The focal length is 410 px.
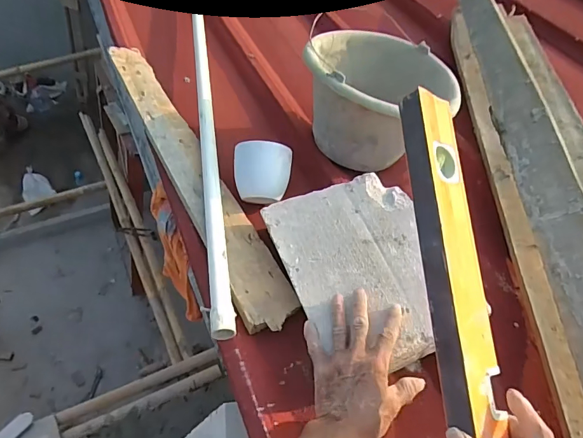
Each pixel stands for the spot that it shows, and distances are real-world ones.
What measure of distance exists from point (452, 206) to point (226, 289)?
303 mm

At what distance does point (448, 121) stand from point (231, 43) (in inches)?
28.37

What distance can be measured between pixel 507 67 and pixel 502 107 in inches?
4.52

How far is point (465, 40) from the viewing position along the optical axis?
3.128 feet

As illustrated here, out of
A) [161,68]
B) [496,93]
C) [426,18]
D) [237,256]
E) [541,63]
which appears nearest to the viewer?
[237,256]

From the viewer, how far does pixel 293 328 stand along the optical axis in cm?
55.5

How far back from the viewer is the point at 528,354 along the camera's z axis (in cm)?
54.6

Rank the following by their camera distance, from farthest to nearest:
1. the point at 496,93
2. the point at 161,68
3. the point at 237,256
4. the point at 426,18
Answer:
the point at 426,18
the point at 161,68
the point at 496,93
the point at 237,256

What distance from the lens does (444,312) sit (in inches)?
14.48

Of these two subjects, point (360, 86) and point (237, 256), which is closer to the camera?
point (237, 256)

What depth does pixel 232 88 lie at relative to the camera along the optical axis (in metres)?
0.910

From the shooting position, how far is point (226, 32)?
103.0 centimetres

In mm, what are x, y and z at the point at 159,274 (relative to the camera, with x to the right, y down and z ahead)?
(-850, 355, 2655)

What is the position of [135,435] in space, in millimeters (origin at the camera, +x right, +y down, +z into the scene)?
(-419, 580, 1101)

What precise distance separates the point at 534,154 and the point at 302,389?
0.494 metres

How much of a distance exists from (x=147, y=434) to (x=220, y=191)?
822 mm

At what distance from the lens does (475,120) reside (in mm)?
788

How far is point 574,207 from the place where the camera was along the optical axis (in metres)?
0.548

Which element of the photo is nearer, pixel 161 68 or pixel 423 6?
pixel 161 68

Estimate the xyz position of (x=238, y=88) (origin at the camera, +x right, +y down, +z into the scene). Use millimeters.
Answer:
(-119, -290, 913)

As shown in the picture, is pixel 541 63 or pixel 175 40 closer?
pixel 541 63

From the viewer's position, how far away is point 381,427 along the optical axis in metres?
0.409

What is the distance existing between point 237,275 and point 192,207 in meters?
0.147
